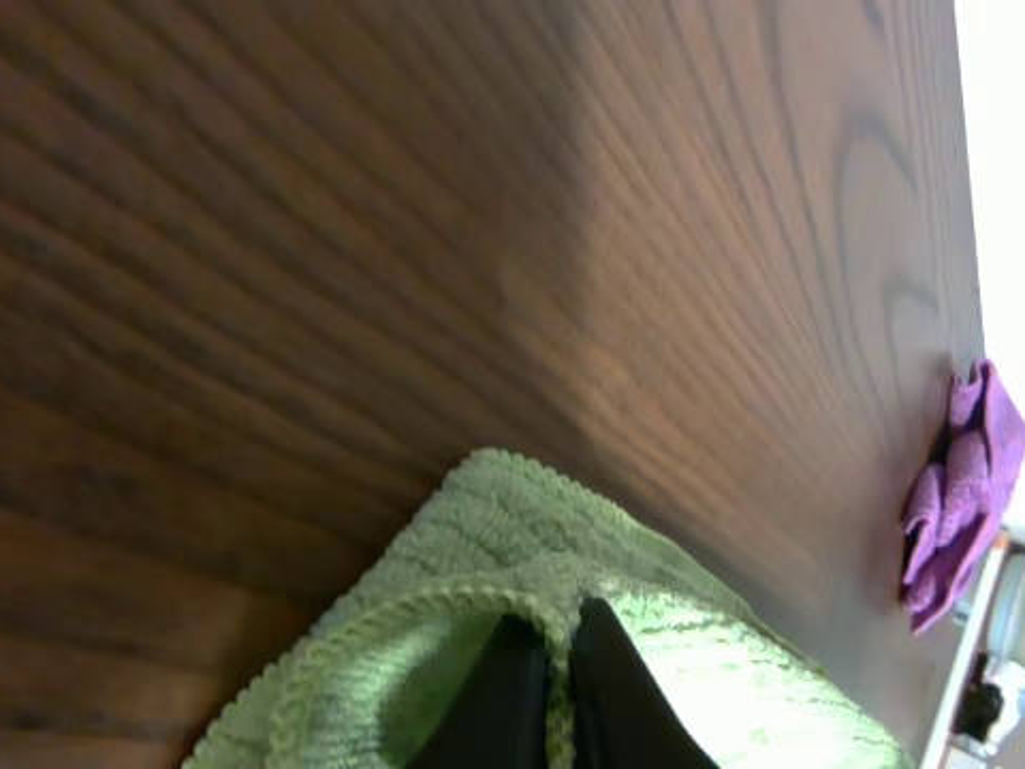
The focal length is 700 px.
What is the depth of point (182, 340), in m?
0.083
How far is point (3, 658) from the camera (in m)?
0.077
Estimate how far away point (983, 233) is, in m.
0.456
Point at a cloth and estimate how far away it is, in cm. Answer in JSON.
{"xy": [966, 481], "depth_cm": 44.0}
